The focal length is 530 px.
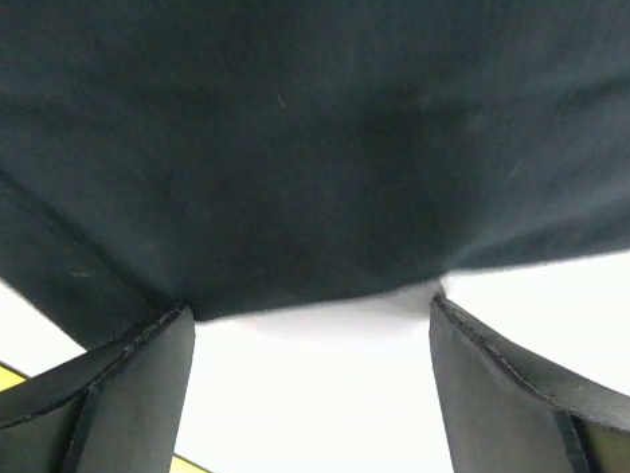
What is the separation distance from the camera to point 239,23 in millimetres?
98

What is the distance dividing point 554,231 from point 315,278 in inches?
2.40

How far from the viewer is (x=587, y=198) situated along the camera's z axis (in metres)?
0.119

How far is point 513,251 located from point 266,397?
0.110m

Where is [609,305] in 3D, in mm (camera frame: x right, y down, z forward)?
(80, 19, 143)

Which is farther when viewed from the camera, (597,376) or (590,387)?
(597,376)

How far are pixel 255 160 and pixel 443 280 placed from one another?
5.8cm

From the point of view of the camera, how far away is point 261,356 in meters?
0.174

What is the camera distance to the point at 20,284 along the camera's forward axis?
0.145m

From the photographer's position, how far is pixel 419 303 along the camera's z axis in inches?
5.78

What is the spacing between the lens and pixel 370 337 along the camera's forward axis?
16.1cm

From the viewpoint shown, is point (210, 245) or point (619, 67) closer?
point (619, 67)

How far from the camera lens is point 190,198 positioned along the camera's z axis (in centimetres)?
12.9

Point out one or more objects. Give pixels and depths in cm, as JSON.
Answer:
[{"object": "black cloth", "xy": [300, 98], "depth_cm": 11.0}]

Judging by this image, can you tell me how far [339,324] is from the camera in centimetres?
15.8

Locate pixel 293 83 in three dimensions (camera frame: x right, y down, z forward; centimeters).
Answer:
(-0.4, -3.1, 10.7)

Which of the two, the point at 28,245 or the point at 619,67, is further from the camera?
the point at 28,245

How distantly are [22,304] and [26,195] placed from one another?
0.046 m
